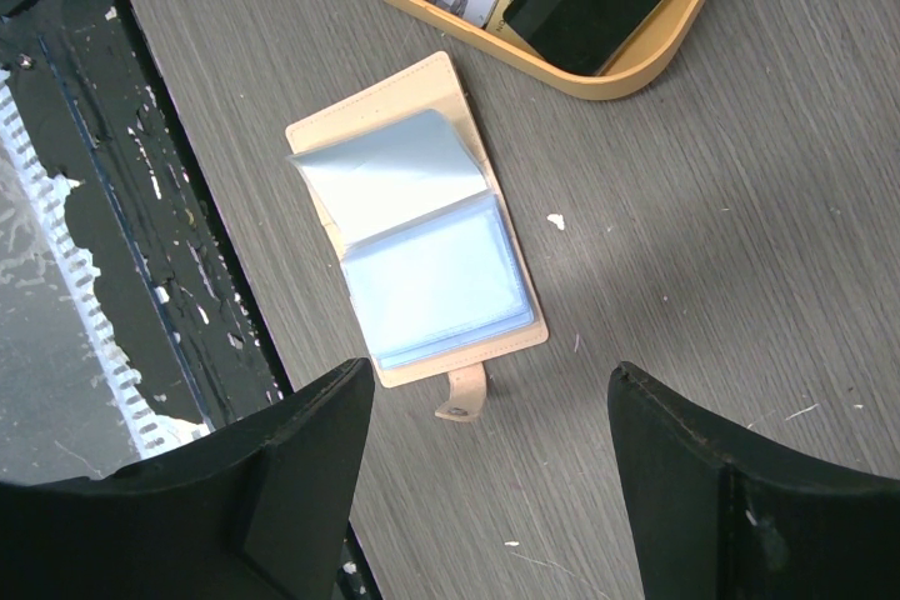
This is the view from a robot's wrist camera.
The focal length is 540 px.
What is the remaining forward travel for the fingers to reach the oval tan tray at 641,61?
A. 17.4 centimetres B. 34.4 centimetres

A

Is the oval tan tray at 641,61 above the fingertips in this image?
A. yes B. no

A

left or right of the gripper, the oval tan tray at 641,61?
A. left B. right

B

